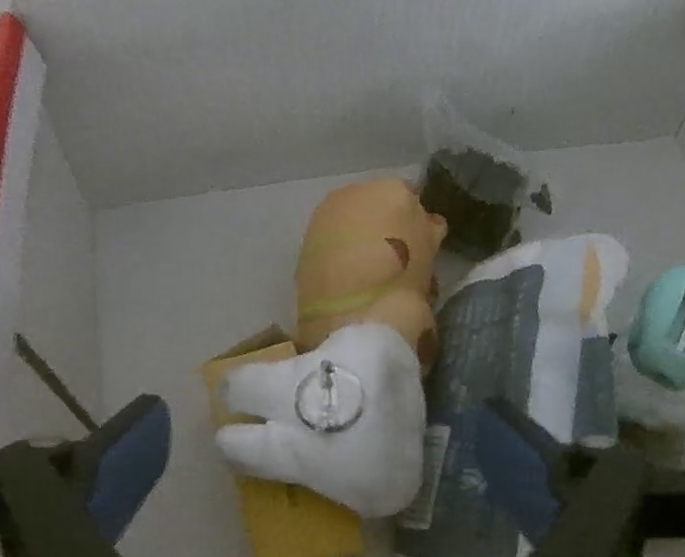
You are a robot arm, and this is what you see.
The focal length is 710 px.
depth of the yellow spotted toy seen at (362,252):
217 mm.
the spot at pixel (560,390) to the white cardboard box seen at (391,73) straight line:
130 mm.
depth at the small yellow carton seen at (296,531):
187 mm.
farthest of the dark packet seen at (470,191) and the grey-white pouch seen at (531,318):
The dark packet.
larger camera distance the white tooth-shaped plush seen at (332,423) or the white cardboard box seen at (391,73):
The white cardboard box.
